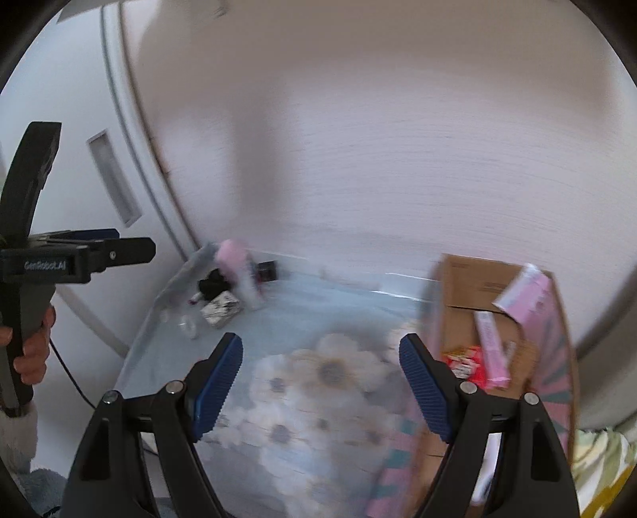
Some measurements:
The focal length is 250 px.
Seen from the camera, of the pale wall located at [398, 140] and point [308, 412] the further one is point [308, 412].
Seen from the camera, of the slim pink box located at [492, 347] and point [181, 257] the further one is point [181, 257].
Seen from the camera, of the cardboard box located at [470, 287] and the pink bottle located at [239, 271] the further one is the pink bottle.
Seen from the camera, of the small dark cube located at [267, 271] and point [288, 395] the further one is the small dark cube located at [267, 271].
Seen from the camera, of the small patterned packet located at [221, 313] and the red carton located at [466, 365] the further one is the small patterned packet.
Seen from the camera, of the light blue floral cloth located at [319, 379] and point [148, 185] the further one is point [148, 185].
